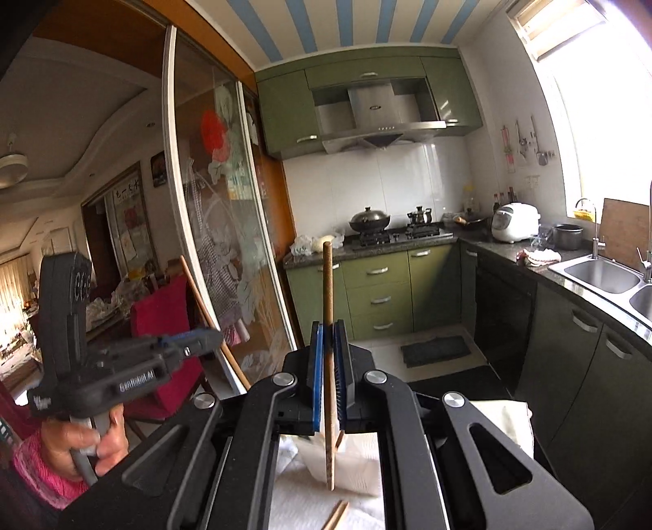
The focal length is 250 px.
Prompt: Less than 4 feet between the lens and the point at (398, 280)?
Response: No

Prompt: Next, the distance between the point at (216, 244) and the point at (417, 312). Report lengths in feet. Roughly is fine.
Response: 5 feet

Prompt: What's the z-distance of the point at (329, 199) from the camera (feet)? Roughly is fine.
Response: 7 feet

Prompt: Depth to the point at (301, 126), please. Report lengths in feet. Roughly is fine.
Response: 5 feet

